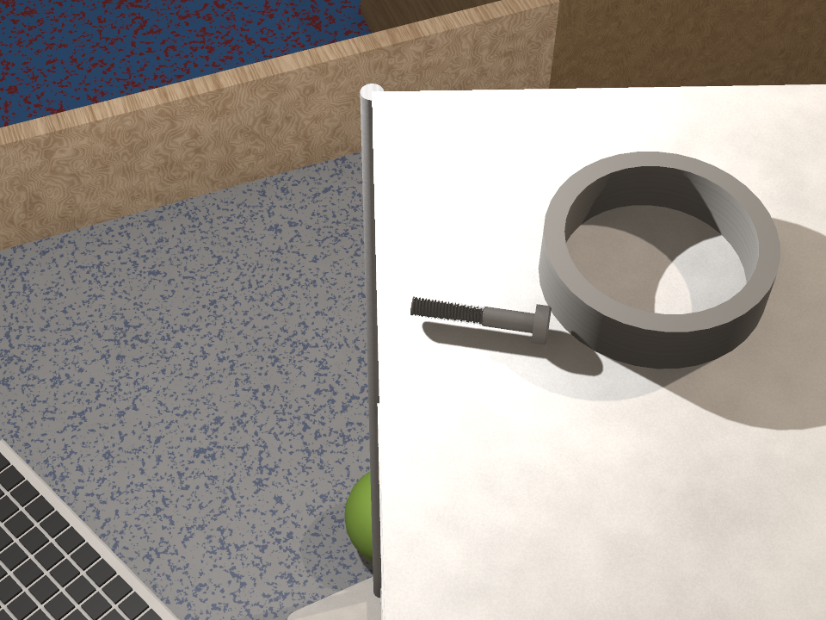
- Which of point (56,571) and the bolt @ (488,317) is at the greater distance from the camera?
- point (56,571)
- what is the distance from camera to point (74,57) minus the distance to point (758,108)
Roughly is fine.
- approx. 76 in
- Is point (76,561) nearer to the camera than point (688,233), or the other way round?
- point (688,233)
- Estimate the camera's range to point (354,500). Roughly is fine.
- approx. 40 in
- What's the depth of point (390,538) in this frame? Roughly is fine.
- approx. 19 in
